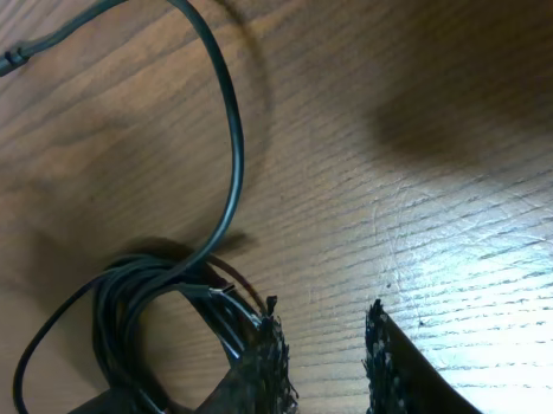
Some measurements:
[request] To point directly at the black plug, which way does the arm need to shift in the wrist camera view, upward or downward? Tell me briefly.
[reply] I'd say up.
[request] From the tips of the fingers, how far forward along the approach axis is the black plug? Tell me briefly.
[reply] Around 5.8 inches forward.
[request] Which direction and how far sideways to align the fingertips with the black plug? Tell me briefly.
[reply] Should be 6.5 inches left.
